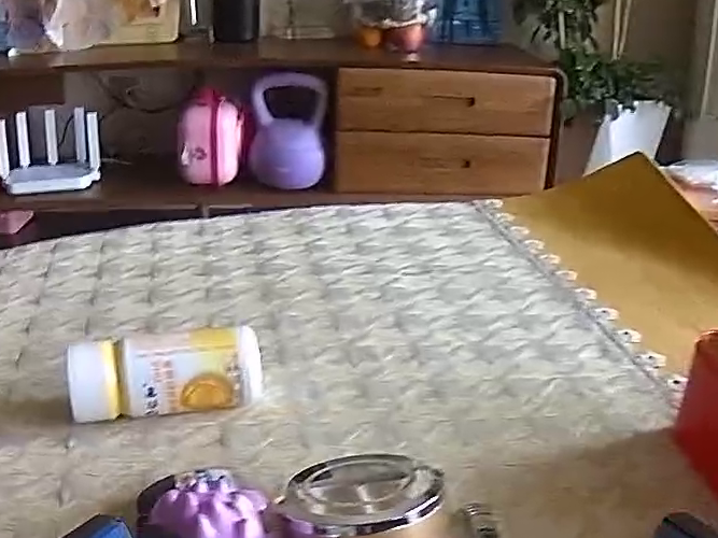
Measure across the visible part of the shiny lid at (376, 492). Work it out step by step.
Physical size ≈ 6.9 cm
Opposite edges: (281, 500), (442, 488)
Size in pixels = √((442 − 281)² + (500 − 488)²) = 161 px
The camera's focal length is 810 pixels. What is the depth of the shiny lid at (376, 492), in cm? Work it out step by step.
Depth = focal length × physical size / size in pixels = 810 × 6.9 / 161 = 34.7 cm
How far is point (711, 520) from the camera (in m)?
0.381
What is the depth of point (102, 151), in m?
1.962
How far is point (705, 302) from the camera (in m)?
0.622
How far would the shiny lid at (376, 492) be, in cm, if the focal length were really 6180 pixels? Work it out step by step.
Depth = focal length × physical size / size in pixels = 6180 × 6.9 / 161 = 264.9 cm
